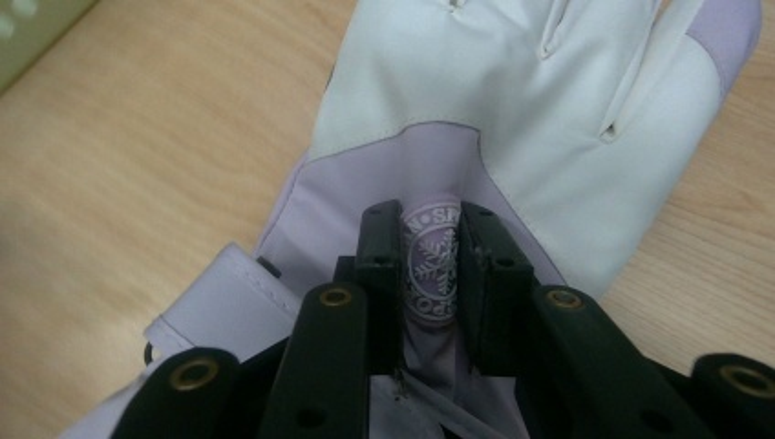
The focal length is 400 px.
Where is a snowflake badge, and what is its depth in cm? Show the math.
Pixel: (432, 222)
Opposite edges: (432, 203), (432, 321)
Size in pixels = 321 - 203 = 118 px
Actual size ≈ 2.9 cm
Distance from the camera = focal length × actual size / size in pixels = 400 × 2.9 / 118 = 9.8 cm
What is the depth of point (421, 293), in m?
0.097
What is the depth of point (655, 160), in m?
0.128
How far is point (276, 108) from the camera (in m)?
0.192
